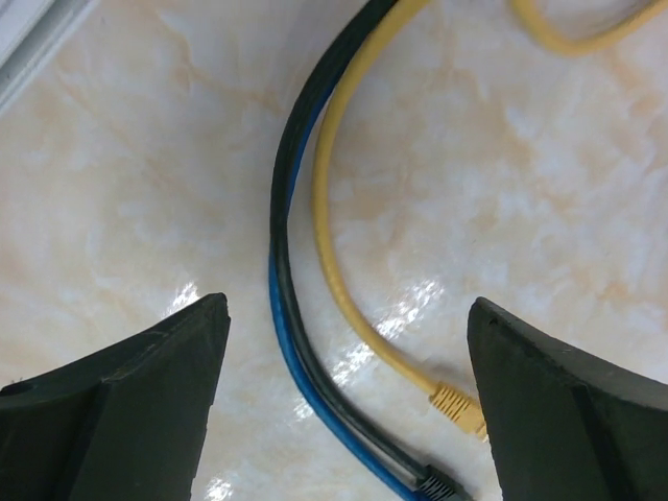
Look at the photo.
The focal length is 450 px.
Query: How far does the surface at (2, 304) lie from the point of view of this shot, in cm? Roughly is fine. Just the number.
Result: 18
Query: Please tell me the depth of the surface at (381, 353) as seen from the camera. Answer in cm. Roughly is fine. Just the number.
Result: 19
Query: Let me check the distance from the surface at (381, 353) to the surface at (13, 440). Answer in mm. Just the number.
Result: 153
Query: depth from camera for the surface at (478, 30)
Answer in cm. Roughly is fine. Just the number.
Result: 16
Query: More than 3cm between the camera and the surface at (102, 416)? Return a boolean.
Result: true
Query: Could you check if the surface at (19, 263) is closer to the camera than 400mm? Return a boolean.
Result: true
